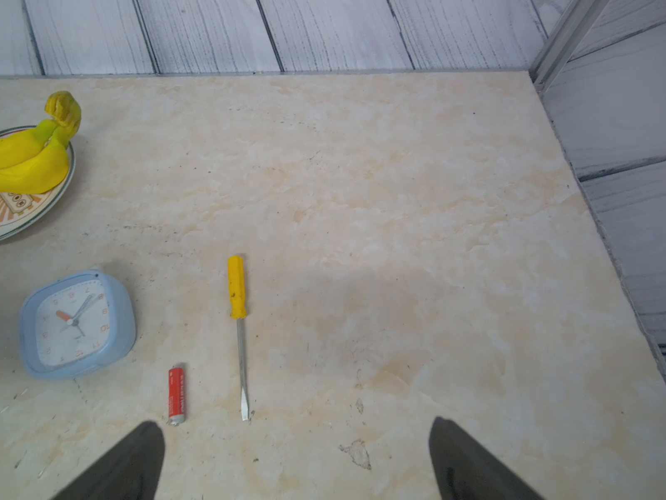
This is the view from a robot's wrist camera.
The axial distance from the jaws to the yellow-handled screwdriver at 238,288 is 19.6 cm.
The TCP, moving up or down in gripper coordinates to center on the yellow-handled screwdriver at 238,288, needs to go 6.8 cm down.
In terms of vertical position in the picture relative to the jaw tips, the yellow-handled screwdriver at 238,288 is further up.
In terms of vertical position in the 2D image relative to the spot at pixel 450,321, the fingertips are further down.
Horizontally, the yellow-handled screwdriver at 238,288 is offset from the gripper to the left.
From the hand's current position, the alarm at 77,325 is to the left.
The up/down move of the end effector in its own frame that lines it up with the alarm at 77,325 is 8.2 cm down.
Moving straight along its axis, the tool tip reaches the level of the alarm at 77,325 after 15.3 cm.
